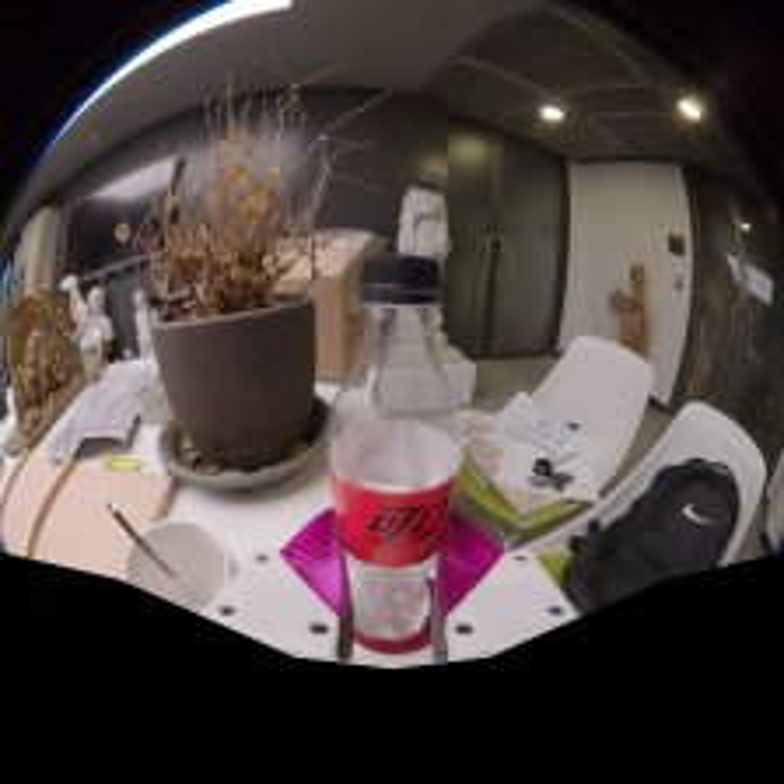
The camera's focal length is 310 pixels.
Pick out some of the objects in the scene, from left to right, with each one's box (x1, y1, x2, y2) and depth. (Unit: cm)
- white cup: [126, 518, 234, 612]; 17.1 cm
- dark plant pot: [150, 298, 315, 469]; 28.6 cm
- plant saucer: [158, 396, 329, 494]; 32.5 cm
- cardboard box: [276, 231, 385, 385]; 58.1 cm
- white statue: [399, 186, 466, 364]; 181.6 cm
- white chair: [532, 336, 654, 486]; 83.3 cm
- wooden statue: [609, 262, 648, 360]; 210.4 cm

